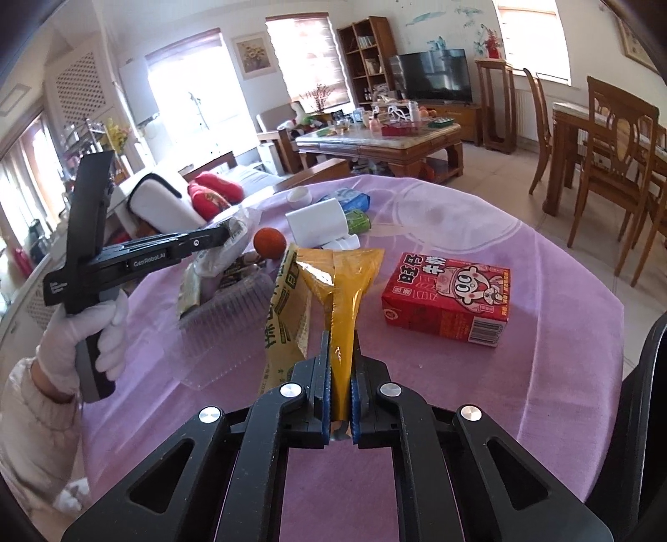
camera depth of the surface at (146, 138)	2.15m
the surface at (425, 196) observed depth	0.30m
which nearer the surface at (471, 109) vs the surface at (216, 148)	the surface at (471, 109)
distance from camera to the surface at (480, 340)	0.15m
